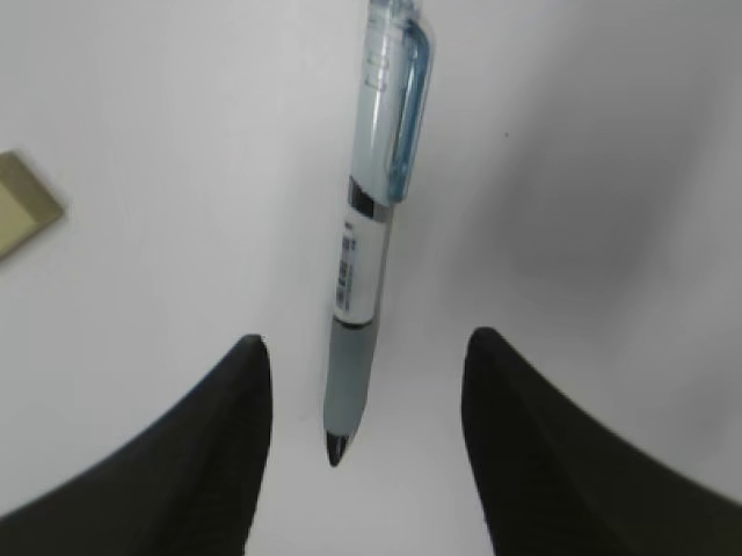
Operator: Which arrow key, right or left, moves a cursor on this image from the pen at x=398, y=51 toward the eraser at x=29, y=207?
Robot: left
Operator: Would pulling the eraser at x=29, y=207 to the left bring it closer to the centre of the photo?
Robot: no
